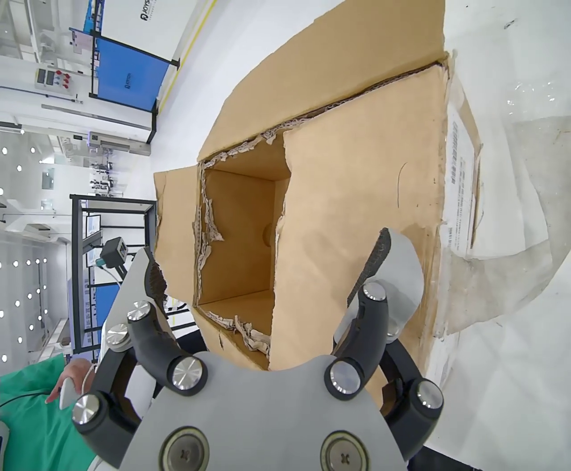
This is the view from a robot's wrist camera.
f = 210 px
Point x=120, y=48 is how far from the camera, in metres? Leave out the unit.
2.683
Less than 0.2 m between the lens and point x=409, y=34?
yep
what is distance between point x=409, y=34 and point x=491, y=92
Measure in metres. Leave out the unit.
0.163
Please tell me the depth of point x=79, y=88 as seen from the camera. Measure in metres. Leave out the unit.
3.176
